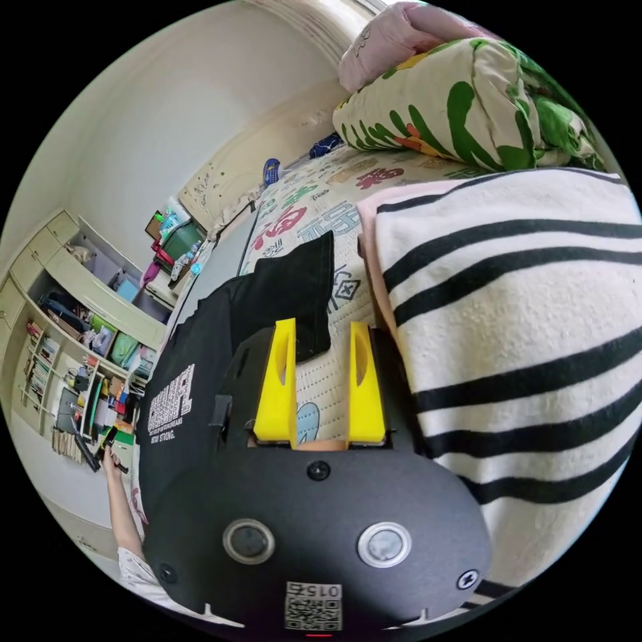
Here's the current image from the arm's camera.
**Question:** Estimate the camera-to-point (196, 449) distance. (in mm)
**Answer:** 207 millimeters

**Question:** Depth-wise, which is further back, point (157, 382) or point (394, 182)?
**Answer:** point (157, 382)

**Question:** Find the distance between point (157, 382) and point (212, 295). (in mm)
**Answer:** 337 millimeters

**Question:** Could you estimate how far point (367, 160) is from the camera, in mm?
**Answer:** 453 millimeters

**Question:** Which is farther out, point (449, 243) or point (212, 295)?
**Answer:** point (212, 295)

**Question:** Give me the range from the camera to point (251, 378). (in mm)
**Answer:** 78 millimeters

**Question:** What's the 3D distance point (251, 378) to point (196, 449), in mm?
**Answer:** 257 millimeters

